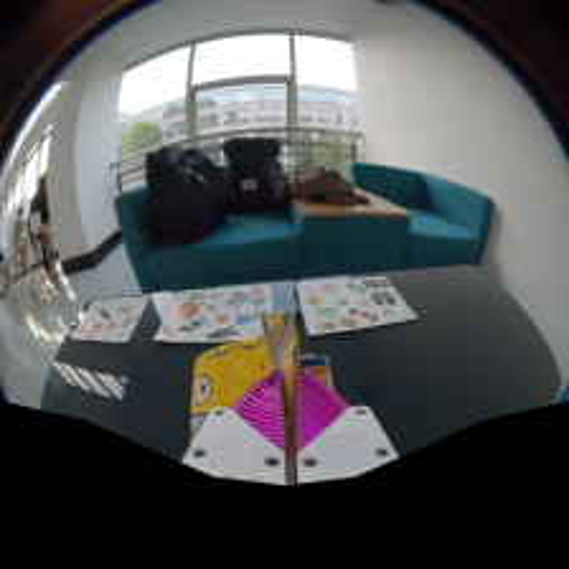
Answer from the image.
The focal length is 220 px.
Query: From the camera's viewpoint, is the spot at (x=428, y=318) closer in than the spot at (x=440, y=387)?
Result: no
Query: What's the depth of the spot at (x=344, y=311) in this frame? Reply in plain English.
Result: Roughly 391mm.
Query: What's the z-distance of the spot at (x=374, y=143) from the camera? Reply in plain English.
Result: Roughly 1944mm.
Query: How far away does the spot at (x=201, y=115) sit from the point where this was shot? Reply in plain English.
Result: It's roughly 2001mm from the lens.
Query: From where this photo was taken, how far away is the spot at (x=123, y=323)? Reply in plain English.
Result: It's about 363mm away.
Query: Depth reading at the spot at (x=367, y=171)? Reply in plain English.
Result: It's 1230mm away.
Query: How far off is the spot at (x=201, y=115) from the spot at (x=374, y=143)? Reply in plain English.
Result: It's about 2093mm.
